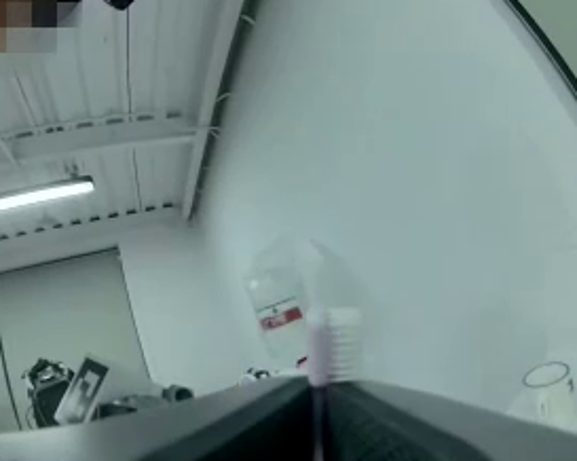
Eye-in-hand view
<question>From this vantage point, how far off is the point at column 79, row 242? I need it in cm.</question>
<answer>387.1 centimeters.</answer>
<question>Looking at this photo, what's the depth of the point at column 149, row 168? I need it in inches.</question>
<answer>130.1 inches.</answer>
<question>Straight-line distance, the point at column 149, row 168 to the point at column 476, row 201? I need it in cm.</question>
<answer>330.3 centimeters.</answer>
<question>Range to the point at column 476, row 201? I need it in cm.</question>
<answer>74.6 centimeters.</answer>
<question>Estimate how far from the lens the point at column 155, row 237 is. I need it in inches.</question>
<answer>162.3 inches.</answer>
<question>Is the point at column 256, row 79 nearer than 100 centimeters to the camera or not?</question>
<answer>No.</answer>
